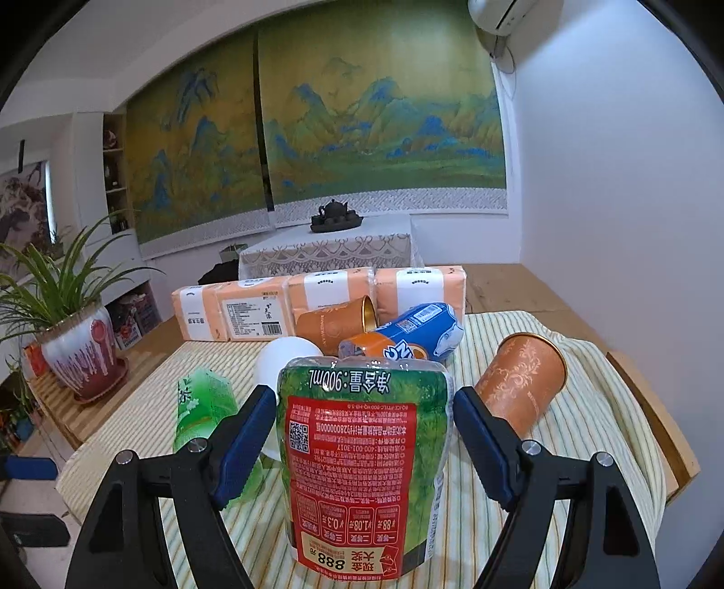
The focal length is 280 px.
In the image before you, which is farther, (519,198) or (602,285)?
(519,198)

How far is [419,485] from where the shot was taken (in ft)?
0.31

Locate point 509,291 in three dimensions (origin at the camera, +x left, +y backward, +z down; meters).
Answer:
(-0.729, -1.260, -0.113)

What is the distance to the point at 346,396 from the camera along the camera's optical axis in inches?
3.73

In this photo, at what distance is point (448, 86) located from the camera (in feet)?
3.91

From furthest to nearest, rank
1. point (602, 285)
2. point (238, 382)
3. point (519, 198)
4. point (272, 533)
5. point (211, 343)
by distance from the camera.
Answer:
point (519, 198), point (602, 285), point (211, 343), point (238, 382), point (272, 533)

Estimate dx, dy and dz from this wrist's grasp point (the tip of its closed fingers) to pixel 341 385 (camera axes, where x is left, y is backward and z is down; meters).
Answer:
(0.009, 0.033, -0.011)

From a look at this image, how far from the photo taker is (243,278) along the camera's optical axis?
1.14 meters

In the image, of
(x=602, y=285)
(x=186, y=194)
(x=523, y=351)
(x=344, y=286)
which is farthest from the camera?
(x=186, y=194)

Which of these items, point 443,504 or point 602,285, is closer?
point 443,504

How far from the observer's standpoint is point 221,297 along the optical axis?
37.1cm

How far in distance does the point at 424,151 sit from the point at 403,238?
2.774 ft

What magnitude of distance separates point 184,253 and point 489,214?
2243 mm

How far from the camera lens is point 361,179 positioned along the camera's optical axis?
1.54 meters

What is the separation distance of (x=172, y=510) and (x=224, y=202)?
197.5 cm

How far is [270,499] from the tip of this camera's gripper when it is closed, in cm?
13.3

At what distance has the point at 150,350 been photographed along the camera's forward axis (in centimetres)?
45.9

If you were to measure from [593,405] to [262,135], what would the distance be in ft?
6.49

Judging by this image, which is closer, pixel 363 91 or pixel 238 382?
pixel 238 382

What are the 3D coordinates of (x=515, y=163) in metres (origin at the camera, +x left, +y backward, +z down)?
(-0.919, -1.336, -0.912)

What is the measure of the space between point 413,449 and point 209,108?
89.38 inches

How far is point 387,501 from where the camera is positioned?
8.8cm

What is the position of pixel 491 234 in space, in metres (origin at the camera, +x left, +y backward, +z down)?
(-0.799, -1.578, -0.494)

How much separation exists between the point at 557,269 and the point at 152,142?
2976mm

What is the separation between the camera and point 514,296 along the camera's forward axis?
46.79 inches

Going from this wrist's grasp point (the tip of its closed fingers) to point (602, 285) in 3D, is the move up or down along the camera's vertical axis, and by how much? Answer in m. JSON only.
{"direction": "up", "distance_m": 0.143}

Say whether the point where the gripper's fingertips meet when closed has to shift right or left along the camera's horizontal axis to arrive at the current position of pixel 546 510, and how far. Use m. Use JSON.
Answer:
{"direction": "right", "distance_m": 0.046}
